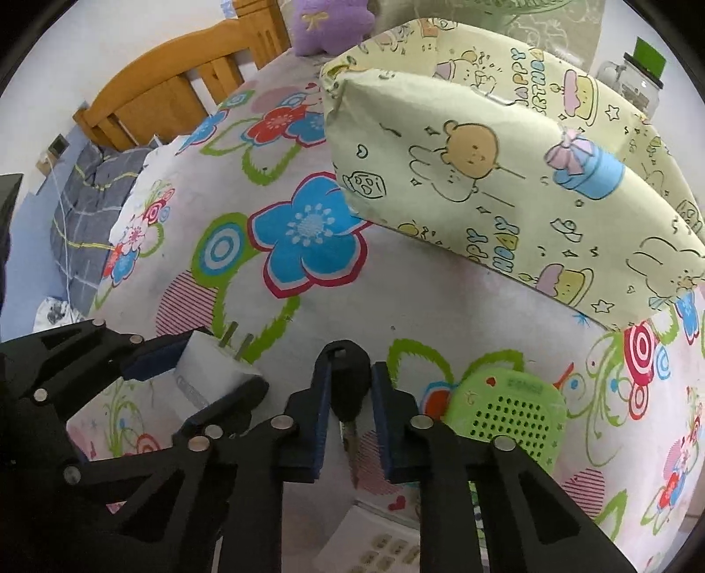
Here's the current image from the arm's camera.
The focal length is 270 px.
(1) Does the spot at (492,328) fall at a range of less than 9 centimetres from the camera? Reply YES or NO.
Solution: NO
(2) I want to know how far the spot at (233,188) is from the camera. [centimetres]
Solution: About 19.4 centimetres from the camera.
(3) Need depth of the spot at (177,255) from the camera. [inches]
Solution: Roughly 7.0 inches from the viewpoint.
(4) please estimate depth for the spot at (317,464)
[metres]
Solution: Somewhere near 0.064 metres.
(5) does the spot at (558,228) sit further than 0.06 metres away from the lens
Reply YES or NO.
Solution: YES
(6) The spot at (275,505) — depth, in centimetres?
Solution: The depth is 4.7 centimetres.
